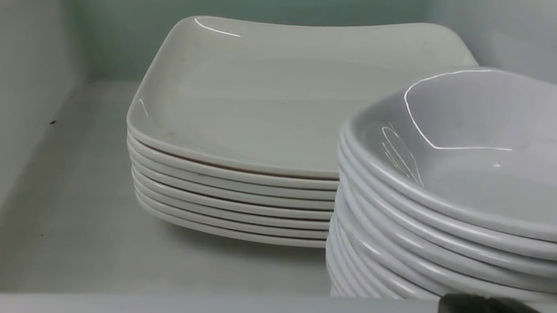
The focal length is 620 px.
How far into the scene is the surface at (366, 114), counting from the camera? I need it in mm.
251mm
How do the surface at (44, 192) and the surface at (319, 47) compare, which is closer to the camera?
the surface at (44, 192)
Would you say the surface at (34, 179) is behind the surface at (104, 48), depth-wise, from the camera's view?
no
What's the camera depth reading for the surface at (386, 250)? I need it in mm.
217mm
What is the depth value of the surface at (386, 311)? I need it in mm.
134mm
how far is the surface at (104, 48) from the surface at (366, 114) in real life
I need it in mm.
396mm
